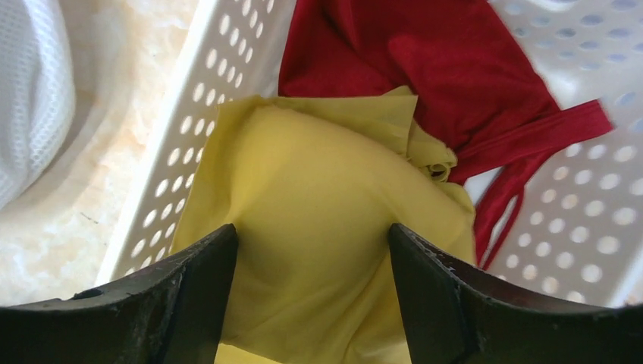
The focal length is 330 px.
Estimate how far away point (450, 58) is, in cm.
16.9
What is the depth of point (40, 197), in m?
0.21
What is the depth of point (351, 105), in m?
0.18
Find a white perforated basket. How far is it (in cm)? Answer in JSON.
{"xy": [570, 255], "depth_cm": 16.4}
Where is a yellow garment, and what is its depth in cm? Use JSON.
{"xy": [306, 178], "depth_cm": 13.8}
